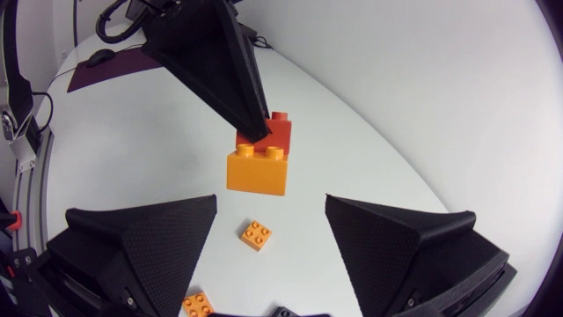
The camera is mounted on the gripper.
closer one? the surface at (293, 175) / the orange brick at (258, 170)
the orange brick at (258, 170)
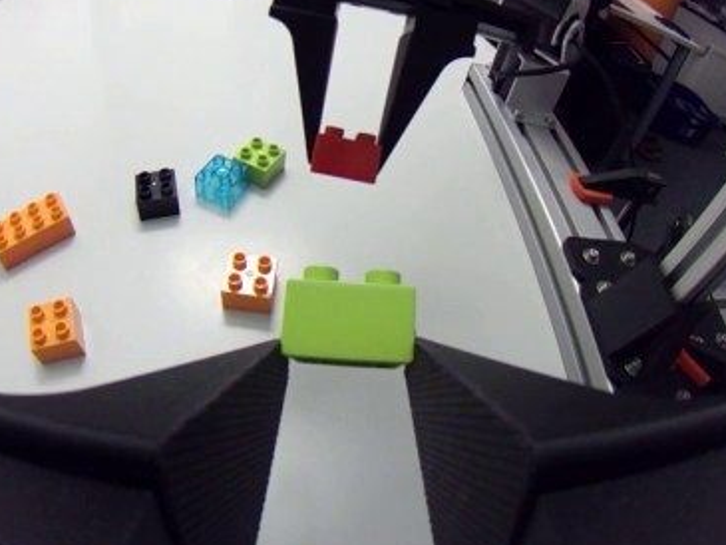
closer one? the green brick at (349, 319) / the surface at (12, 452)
the surface at (12, 452)
